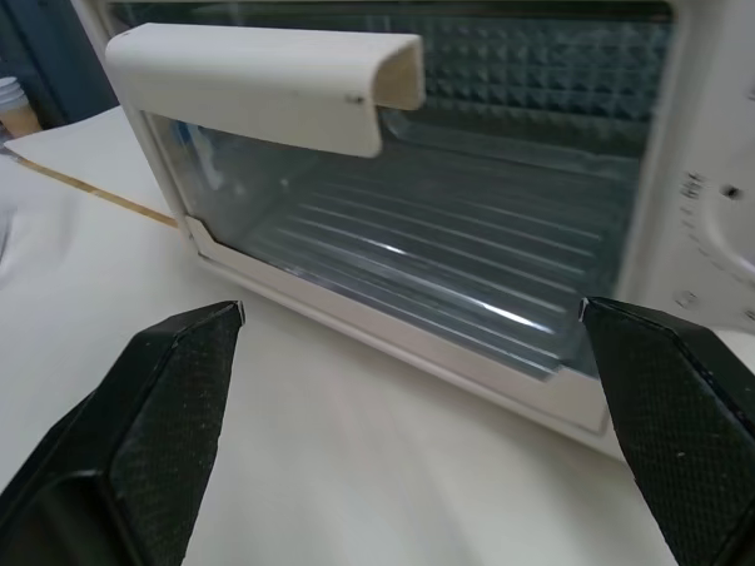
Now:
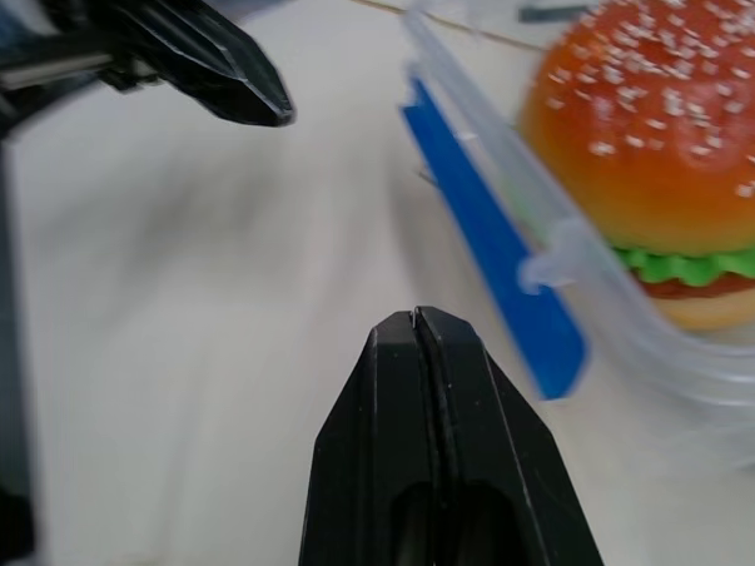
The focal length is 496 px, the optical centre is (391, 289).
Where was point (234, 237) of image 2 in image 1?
out of view
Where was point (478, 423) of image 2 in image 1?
on the gripper
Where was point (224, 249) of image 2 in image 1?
out of view
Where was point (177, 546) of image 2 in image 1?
out of view
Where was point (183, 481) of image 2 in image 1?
out of view
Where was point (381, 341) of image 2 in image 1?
on the gripper
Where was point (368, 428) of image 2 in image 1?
on the gripper
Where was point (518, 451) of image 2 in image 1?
on the gripper
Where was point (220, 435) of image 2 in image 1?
out of view
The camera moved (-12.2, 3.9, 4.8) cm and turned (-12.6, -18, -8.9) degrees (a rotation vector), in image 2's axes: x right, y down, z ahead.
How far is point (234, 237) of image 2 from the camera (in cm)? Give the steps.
Same point in image 1: out of view, so can't triangulate
Depth ~ 29.3 cm
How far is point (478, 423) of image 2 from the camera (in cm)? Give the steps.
Same point in image 1: it moves with the camera, so can't triangulate
Depth ~ 6.3 cm
